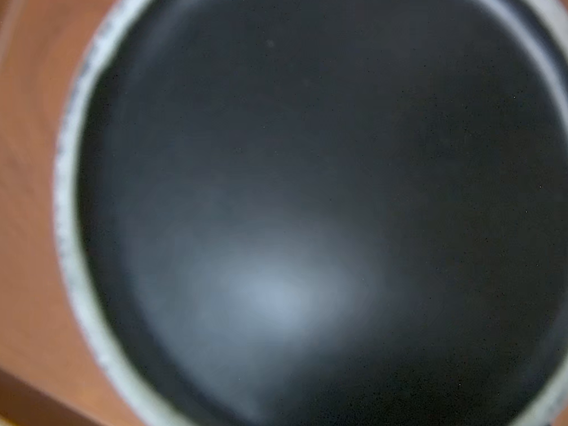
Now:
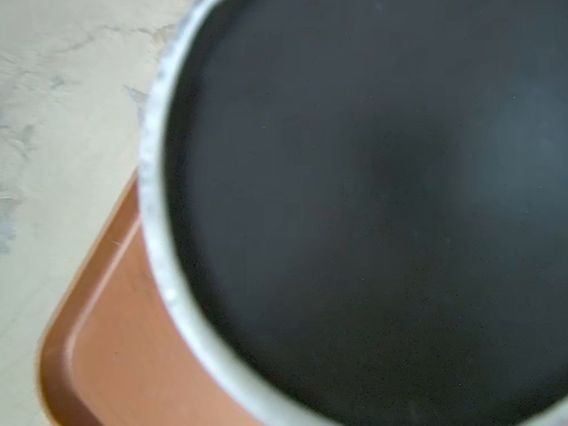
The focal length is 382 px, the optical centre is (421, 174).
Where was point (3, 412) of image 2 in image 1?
out of view
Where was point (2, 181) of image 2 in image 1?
out of view
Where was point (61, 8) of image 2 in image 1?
out of view
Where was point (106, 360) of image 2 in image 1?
out of view
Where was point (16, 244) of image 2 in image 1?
out of view
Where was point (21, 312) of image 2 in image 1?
out of view
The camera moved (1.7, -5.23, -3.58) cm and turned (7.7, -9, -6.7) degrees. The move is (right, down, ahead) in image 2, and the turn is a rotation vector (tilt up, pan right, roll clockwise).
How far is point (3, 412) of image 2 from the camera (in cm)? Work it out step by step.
Match in image 1: out of view, so can't triangulate
Depth ≈ 23.0 cm
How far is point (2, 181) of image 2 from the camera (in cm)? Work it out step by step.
Match in image 1: out of view, so can't triangulate
Depth ≈ 24.1 cm
